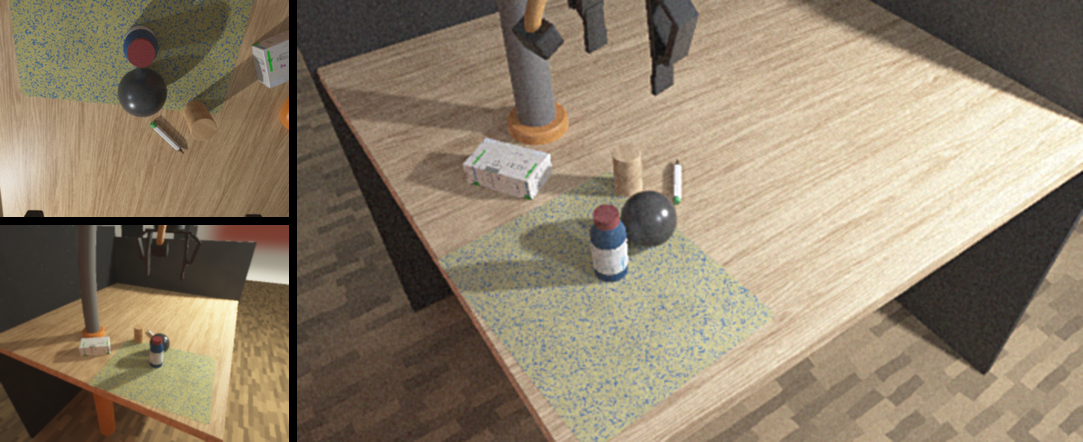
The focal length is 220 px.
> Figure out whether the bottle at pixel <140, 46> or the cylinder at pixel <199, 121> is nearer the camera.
bottle
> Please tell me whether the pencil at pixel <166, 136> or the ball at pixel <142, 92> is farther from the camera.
pencil
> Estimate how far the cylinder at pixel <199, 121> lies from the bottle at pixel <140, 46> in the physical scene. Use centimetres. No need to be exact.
14
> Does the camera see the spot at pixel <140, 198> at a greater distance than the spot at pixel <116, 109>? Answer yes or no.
Yes.
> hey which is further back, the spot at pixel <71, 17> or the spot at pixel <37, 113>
spot at pixel <37, 113>
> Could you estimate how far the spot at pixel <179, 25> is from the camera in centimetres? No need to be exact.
32
